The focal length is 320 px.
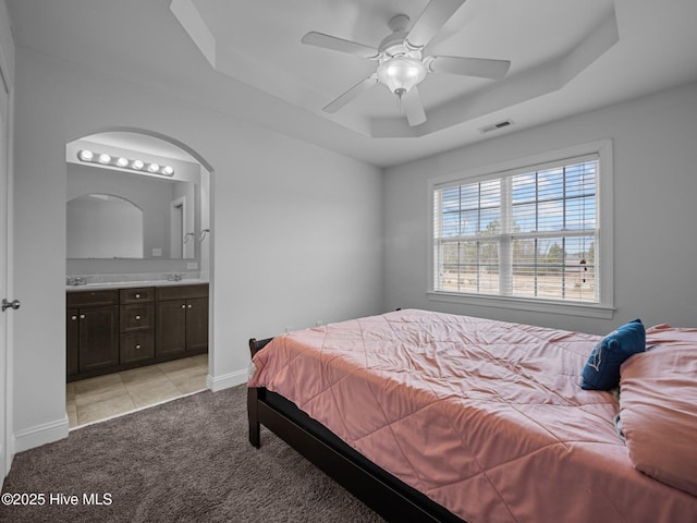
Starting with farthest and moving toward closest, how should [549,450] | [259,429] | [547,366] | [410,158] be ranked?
[410,158]
[259,429]
[547,366]
[549,450]

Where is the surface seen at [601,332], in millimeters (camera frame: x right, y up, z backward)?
(2266, -638, -2896)

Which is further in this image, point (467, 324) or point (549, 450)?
point (467, 324)

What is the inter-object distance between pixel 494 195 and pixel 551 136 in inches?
29.5

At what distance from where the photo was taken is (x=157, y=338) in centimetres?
370

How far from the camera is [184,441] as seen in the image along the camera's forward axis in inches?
83.8

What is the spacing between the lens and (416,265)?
4.28 meters

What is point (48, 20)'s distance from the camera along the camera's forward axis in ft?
6.10

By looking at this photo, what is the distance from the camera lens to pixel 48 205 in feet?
7.00

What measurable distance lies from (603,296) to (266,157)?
11.3 ft

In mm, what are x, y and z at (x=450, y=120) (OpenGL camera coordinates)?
(1015, 1406, -3227)

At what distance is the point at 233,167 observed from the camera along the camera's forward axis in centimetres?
310

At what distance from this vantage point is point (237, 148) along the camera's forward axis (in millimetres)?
3127

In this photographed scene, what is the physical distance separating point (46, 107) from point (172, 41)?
0.96 meters

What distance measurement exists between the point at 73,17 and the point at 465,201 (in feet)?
12.0

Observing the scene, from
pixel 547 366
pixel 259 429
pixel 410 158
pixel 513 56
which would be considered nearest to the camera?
pixel 547 366

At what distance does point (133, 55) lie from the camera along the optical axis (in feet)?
7.13

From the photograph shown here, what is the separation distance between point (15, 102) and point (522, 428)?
126 inches

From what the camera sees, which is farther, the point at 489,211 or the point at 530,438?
the point at 489,211

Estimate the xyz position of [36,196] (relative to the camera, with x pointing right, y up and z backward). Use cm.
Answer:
(-201, 42, -209)

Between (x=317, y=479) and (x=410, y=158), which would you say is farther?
(x=410, y=158)

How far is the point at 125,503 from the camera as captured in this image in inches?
62.8

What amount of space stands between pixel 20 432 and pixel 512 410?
111 inches
